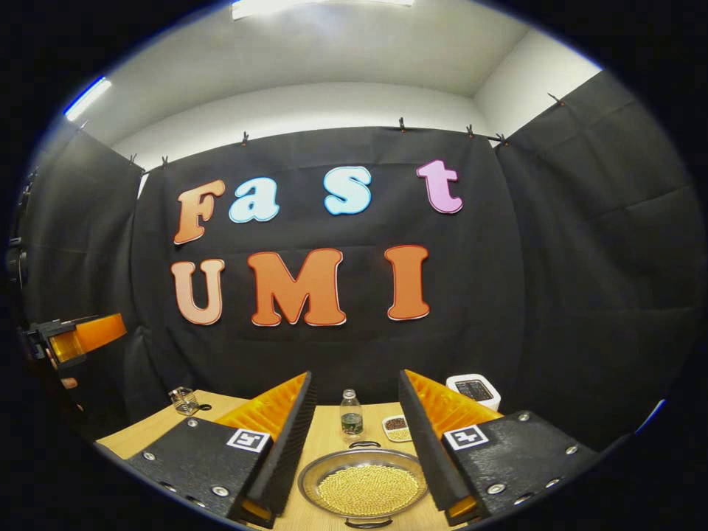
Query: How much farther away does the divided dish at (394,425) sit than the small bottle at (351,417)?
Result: 8.0 centimeters
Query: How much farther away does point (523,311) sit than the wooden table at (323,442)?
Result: 35.8 centimeters
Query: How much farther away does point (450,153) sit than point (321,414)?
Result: 29.6 centimeters
